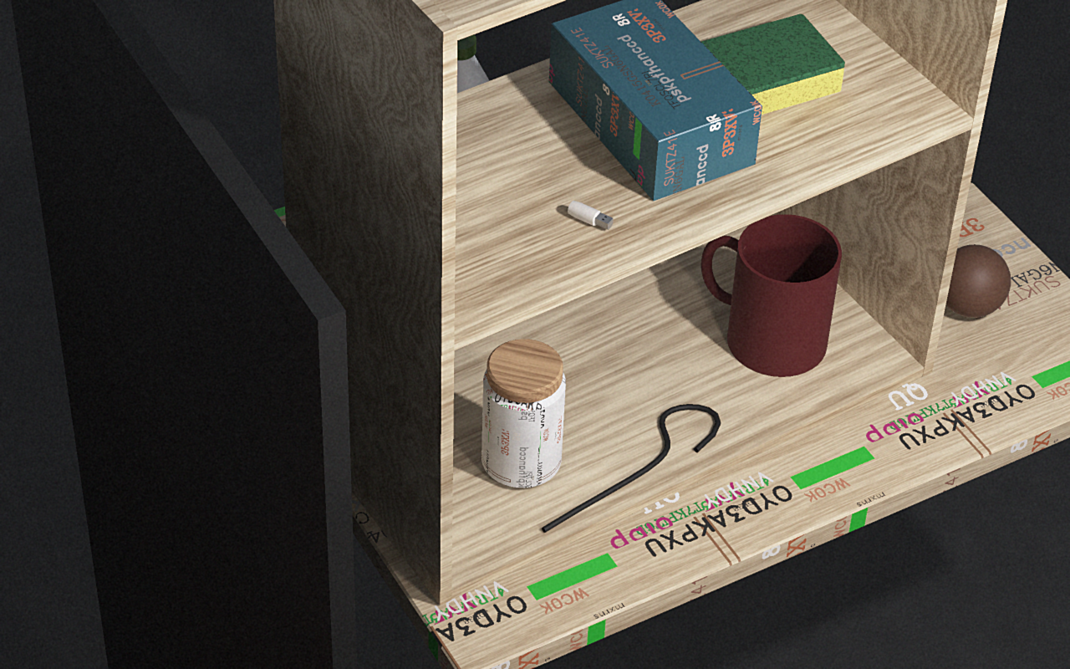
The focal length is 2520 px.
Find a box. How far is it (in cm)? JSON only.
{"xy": [654, 95], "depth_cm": 195.2}
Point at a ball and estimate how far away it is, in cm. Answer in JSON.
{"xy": [978, 282], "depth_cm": 226.2}
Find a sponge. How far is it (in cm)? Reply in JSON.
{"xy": [781, 62], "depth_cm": 203.4}
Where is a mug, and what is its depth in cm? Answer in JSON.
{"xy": [772, 308], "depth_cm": 217.4}
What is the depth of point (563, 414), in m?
2.100
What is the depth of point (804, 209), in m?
2.319
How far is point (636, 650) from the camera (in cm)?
291.3
